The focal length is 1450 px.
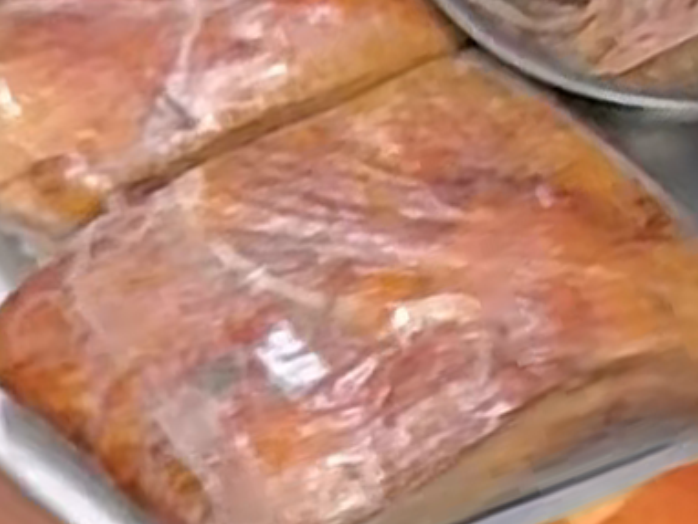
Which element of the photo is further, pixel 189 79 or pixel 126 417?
pixel 189 79

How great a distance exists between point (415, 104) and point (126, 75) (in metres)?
0.126

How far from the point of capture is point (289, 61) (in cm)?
63.2

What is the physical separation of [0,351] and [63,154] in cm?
8.7

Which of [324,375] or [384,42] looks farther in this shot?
[384,42]

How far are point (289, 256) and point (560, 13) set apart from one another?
0.687 ft

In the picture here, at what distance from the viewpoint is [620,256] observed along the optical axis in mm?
567

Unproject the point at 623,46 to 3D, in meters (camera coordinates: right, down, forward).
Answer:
(0.130, -0.102, 0.676)

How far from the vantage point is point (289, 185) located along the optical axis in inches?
23.39

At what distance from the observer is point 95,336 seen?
0.583 meters

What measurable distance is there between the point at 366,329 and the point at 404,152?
83mm

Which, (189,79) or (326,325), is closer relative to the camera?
(326,325)

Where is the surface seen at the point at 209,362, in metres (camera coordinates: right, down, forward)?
(-0.053, 0.038, 0.568)

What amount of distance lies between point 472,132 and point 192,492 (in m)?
0.185

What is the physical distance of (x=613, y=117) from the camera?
0.663 meters

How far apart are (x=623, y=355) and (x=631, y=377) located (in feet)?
0.035

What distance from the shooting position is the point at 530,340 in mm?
547

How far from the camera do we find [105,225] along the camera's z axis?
607mm

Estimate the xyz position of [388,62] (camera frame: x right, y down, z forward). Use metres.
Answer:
(0.017, -0.087, 0.633)

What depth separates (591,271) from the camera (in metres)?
0.563

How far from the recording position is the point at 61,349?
1.925ft
